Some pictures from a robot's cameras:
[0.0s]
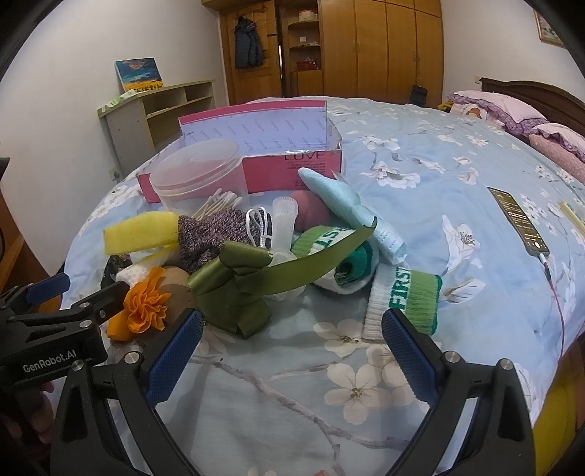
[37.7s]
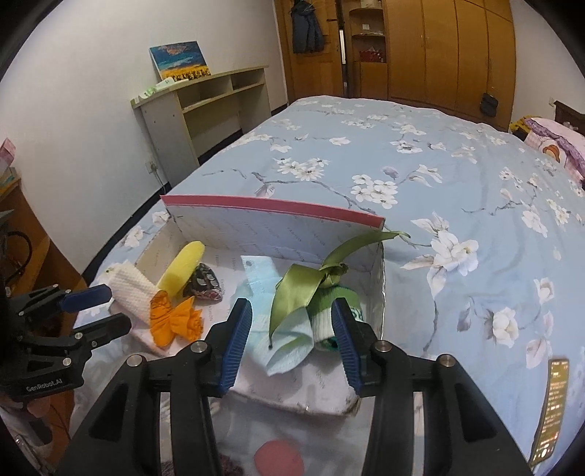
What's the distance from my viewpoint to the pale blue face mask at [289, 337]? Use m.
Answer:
Approx. 0.144 m
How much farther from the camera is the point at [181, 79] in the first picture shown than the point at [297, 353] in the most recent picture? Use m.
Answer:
1.498 m
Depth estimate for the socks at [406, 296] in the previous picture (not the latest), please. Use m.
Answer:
Approx. 0.133 m
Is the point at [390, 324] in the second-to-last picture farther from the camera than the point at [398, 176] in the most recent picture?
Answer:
No
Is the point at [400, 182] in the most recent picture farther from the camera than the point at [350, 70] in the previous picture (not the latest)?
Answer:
No
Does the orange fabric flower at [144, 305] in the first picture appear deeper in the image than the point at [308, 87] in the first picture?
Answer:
No
